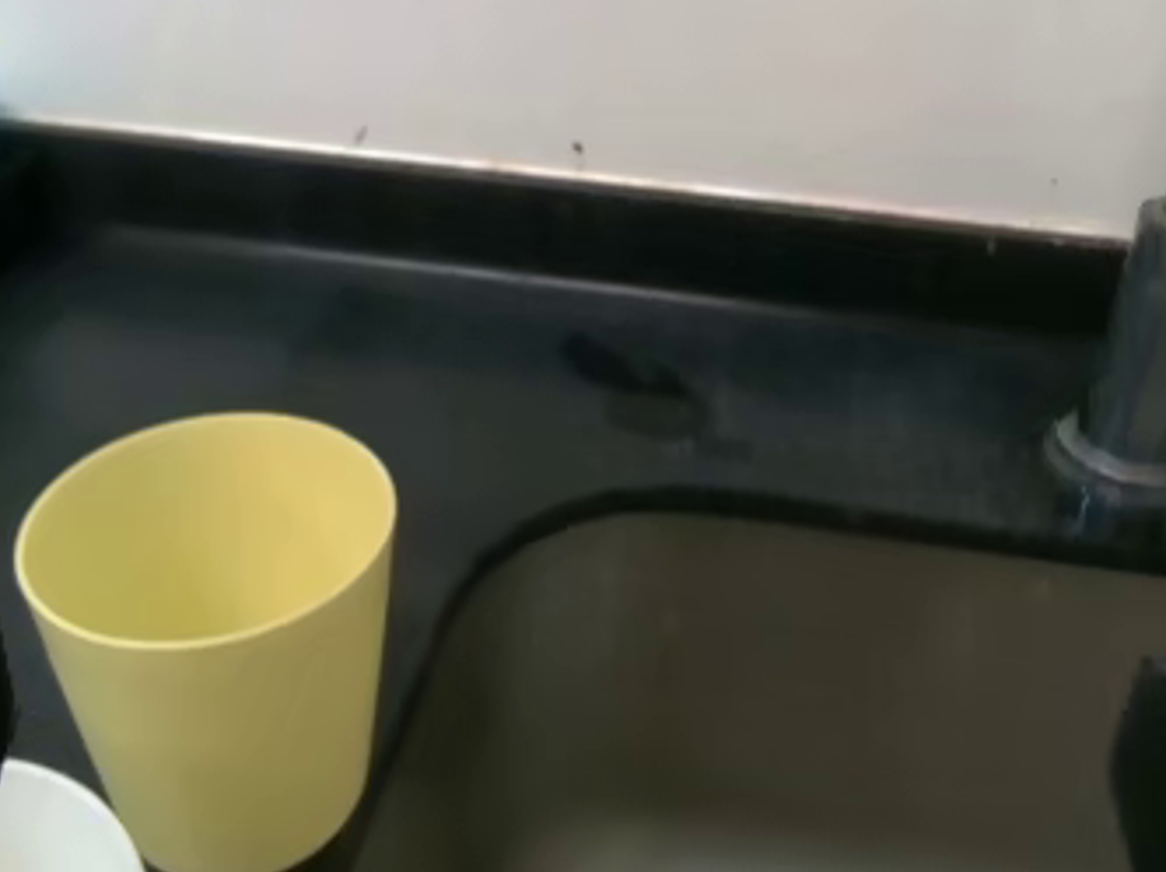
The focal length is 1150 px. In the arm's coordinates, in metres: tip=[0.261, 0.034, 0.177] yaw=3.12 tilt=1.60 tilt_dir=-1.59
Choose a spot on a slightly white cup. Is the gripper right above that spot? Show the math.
Slightly white cup: pixel (50, 859)
Going straight down, the gripper lands: below the picture
Error right in the picture ≈ -0.113 m
Error up in the picture ≈ 0.092 m
Picture right, in the arm's axes = (cos(yaw), sin(yaw)) = (cos(3.12), sin(3.12)) = (-1.000, 0.022)
Picture up, in the arm's axes = (-sin(yaw), cos(yaw)) = (-0.022, -1.000)
Move = error right × picture right + error up × picture up = -0.113 × (-1.000, 0.022) + 0.092 × (-0.022, -1.000) = (0.111, -0.094) m
Goal = tip + move = (0.261, 0.034) + (0.111, -0.094) = (0.372, -0.060) m
Length of the move = √(0.111² + (-0.094)²) = 0.145 m
Lined up (within 0.02 m)? 0.145 ≥ 0.02, so no
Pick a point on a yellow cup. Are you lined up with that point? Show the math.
Yellow cup: pixel (204, 537)
Going straight down, the gripper lands: below the picture
Error right in the picture ≈ -0.087 m
Error up in the picture ≈ 0.141 m
Picture right, in the arm's axes = (cos(yaw), sin(yaw)) = (cos(3.12), sin(3.12)) = (-1.000, 0.022)
Picture up, in the arm's axes = (-sin(yaw), cos(yaw)) = (-0.022, -1.000)
Move = error right × picture right + error up × picture up = -0.087 × (-1.000, 0.022) + 0.141 × (-0.022, -1.000) = (0.084, -0.143) m
Goal = tip + move = (0.261, 0.034) + (0.084, -0.143) = (0.345, -0.109) m
Length of the move = √(0.084² + (-0.143)²) = 0.166 m
Lined up (within 0.02 m)? 0.166 ≥ 0.02, so no
